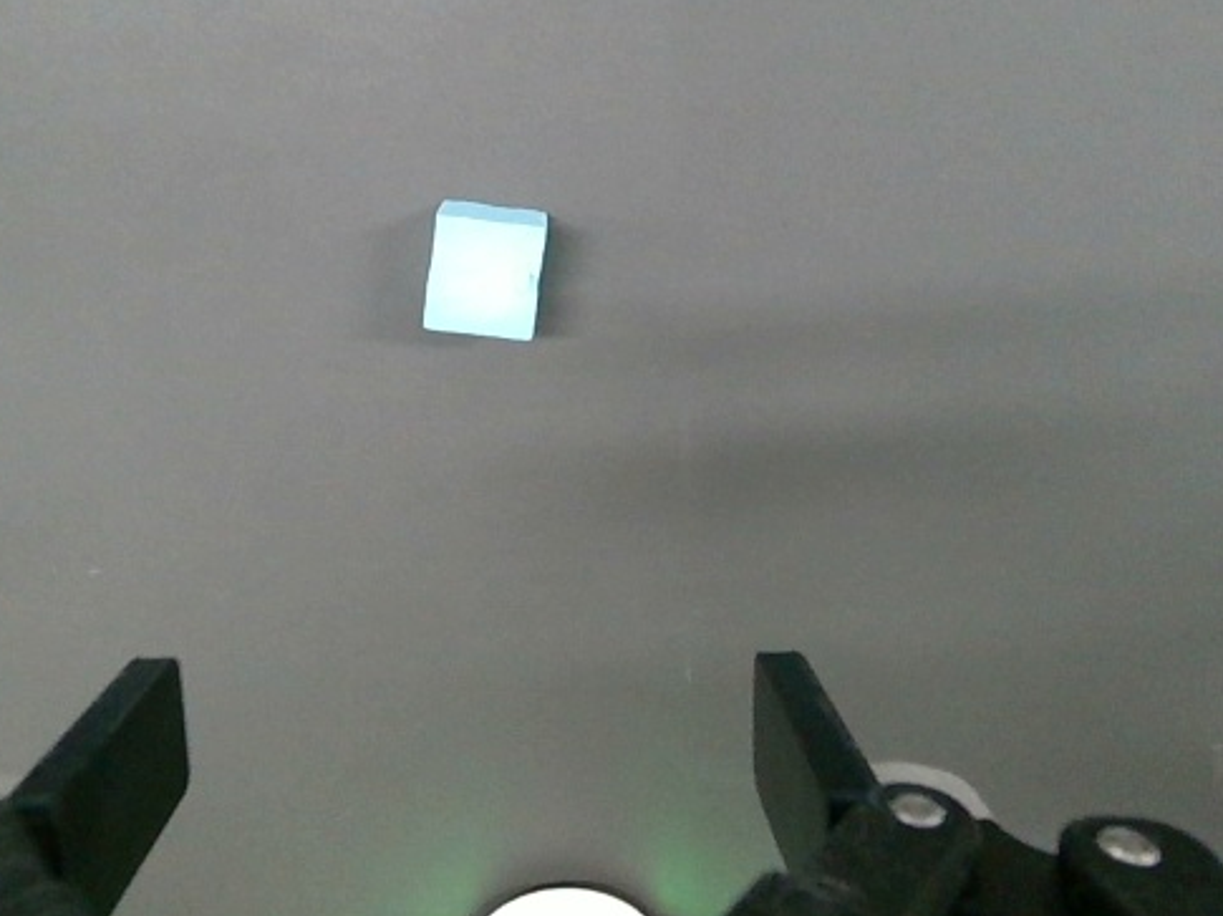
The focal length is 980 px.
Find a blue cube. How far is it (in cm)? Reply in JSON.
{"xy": [485, 271], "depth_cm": 51.6}
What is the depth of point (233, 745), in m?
0.651
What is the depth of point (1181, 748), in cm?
64.3
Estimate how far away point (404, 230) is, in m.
0.563
